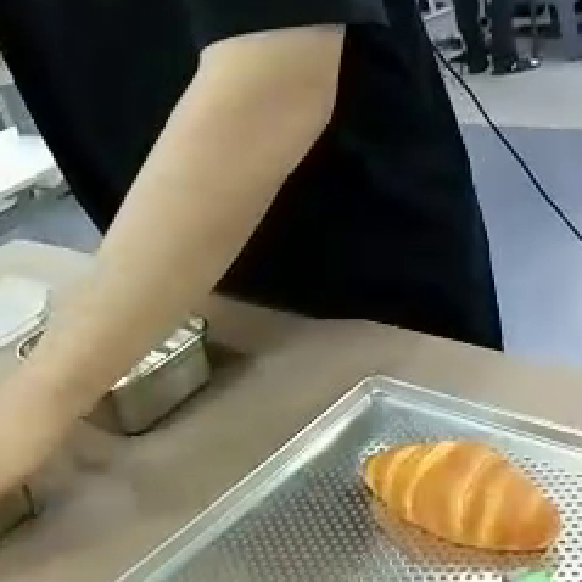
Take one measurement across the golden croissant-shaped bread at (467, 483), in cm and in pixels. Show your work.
Actual size ~ 6.2 cm
Edges: (442, 536), (486, 447)
Size in the image = sqrt((486 - 442)**2 + (536 - 447)**2) = 99 px
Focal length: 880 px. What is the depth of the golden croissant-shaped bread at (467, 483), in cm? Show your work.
Depth = focal length * actual size / size in the image = 880 * 6.2 / 99 = 55.1 cm
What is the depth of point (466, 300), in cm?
88.3
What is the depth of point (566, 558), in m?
0.502
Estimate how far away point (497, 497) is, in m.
0.512
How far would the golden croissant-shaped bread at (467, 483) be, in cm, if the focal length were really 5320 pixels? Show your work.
Depth = focal length * actual size / size in the image = 5320 * 6.2 / 99 = 333.2 cm
